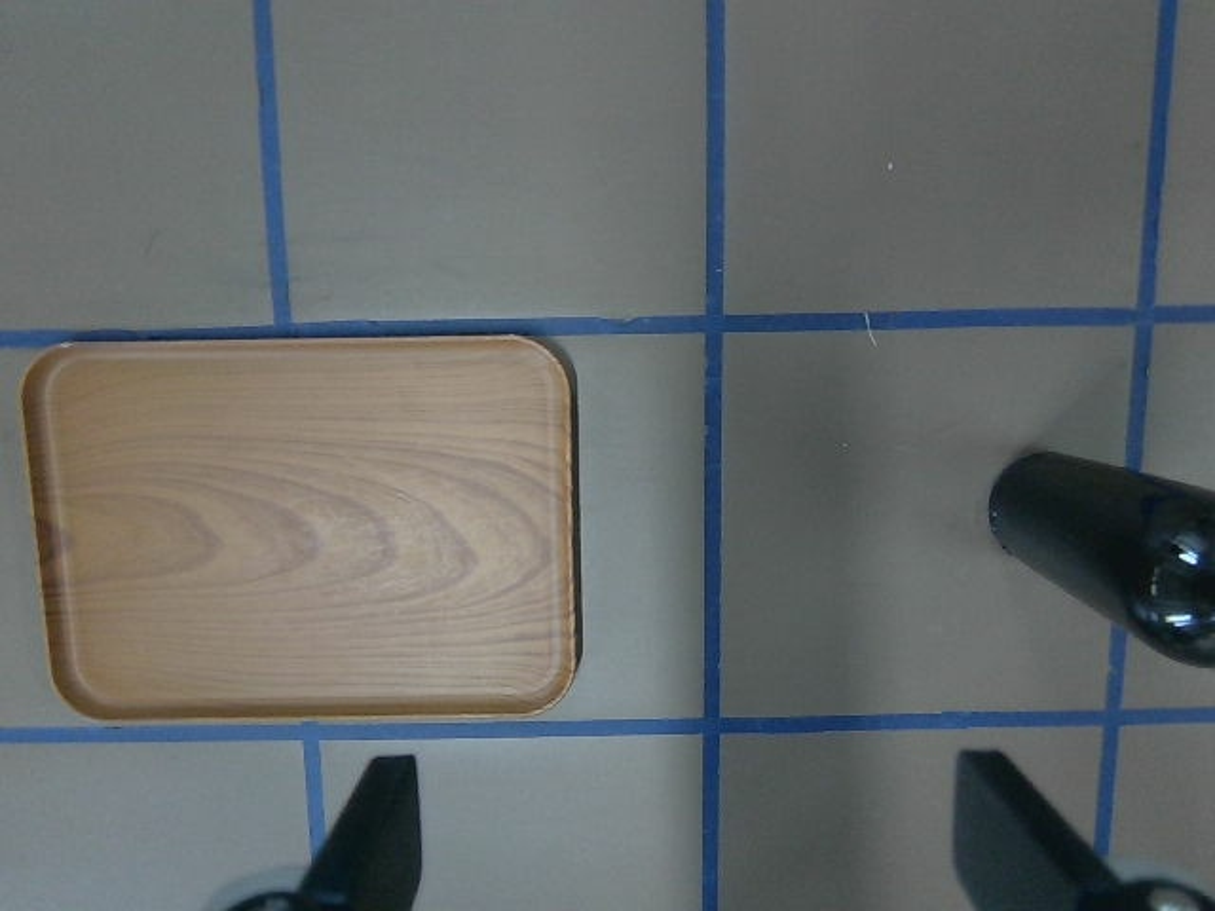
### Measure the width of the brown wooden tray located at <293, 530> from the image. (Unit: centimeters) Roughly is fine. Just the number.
31

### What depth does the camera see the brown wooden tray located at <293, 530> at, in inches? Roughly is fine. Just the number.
20

